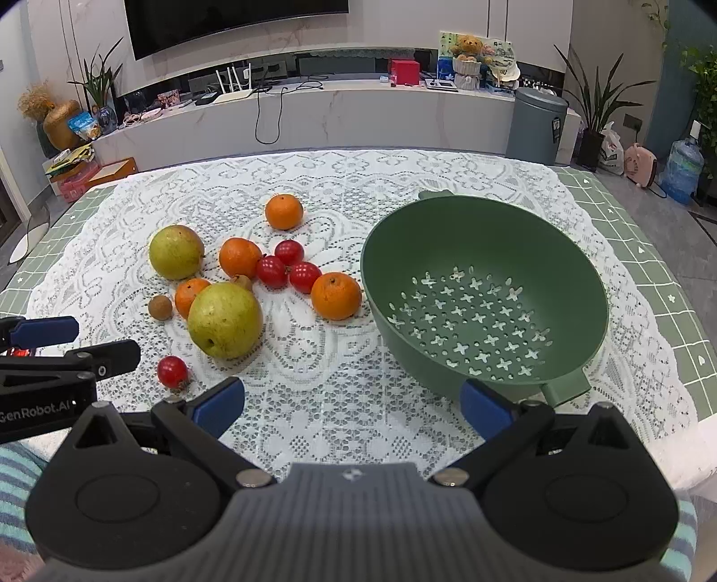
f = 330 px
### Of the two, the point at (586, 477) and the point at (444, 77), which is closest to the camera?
point at (586, 477)

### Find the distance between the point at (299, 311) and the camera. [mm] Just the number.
315

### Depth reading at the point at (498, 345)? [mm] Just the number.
276

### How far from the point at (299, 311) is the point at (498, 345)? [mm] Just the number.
185

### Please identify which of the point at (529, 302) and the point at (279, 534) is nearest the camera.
point at (279, 534)

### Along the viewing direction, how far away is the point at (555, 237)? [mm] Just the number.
259

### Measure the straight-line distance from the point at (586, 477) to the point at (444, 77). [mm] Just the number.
1846

